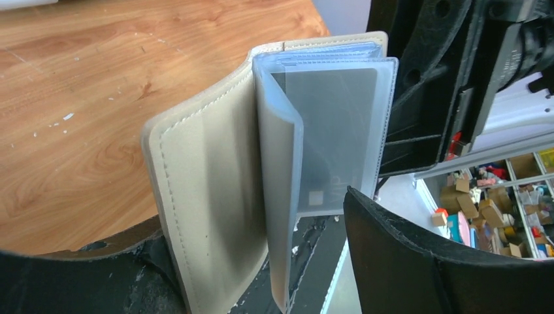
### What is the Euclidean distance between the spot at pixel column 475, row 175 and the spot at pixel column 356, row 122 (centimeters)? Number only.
521.7

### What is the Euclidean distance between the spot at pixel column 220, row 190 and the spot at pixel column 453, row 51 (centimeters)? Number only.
13.3

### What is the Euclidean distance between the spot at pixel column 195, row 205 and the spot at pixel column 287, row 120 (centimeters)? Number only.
3.8

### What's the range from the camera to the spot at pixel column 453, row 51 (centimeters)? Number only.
14.0

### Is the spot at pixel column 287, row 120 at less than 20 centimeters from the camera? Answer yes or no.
Yes.

